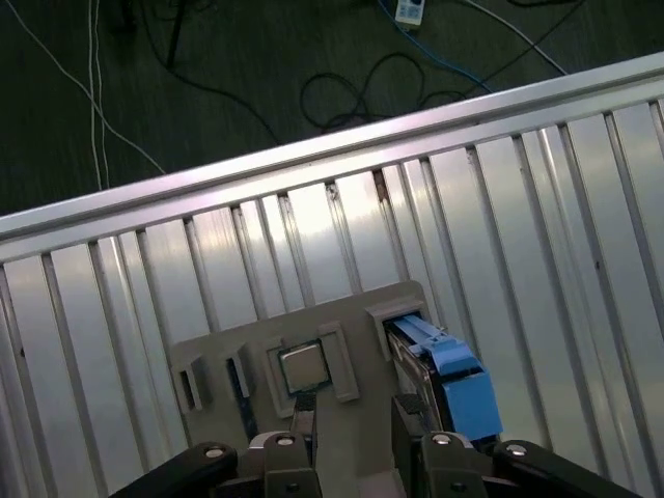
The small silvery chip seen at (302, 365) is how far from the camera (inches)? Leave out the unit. 12.4
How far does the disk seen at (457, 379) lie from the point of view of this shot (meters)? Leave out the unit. 0.177
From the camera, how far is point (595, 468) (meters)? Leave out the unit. 0.333
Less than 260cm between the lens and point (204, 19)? yes
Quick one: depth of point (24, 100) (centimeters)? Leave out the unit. 119.0
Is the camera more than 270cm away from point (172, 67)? no
